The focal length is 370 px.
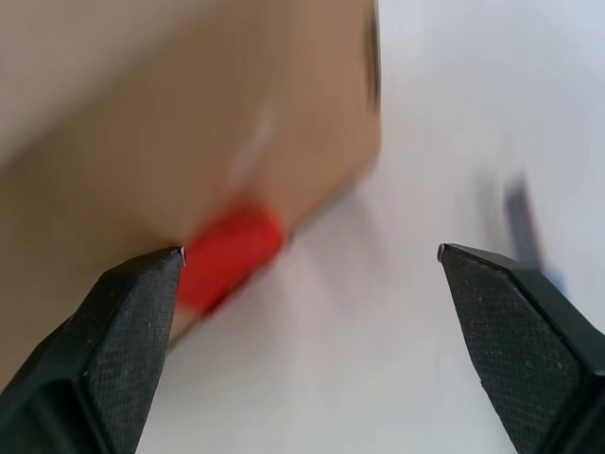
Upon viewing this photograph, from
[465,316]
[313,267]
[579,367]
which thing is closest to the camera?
[579,367]

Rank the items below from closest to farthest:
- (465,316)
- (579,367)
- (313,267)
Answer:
(579,367)
(465,316)
(313,267)

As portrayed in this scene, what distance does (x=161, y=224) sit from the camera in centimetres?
8.8

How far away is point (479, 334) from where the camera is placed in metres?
0.082

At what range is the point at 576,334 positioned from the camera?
61 millimetres

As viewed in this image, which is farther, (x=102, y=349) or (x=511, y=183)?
(x=511, y=183)

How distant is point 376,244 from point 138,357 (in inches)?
3.85

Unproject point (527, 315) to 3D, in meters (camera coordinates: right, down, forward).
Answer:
(0.042, 0.016, 0.067)

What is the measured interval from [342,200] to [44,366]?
4.53 inches

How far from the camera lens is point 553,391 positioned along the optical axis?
61mm

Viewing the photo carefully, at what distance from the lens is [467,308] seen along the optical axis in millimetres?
88

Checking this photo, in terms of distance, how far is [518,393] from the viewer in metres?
0.069

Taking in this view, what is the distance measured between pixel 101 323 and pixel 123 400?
0.048 ft

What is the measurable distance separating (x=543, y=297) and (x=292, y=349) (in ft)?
0.295

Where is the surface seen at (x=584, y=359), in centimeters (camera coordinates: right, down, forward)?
(4.4, 2.1, 5.7)

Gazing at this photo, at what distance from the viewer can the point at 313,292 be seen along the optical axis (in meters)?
0.143

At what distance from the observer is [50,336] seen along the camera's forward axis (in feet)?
0.203

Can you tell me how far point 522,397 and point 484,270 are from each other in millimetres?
26

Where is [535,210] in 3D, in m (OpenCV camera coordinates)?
(0.090, -0.006, 0.141)

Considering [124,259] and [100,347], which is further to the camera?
[124,259]

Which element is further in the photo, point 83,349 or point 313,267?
point 313,267

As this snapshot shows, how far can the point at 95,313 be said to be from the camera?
0.211ft
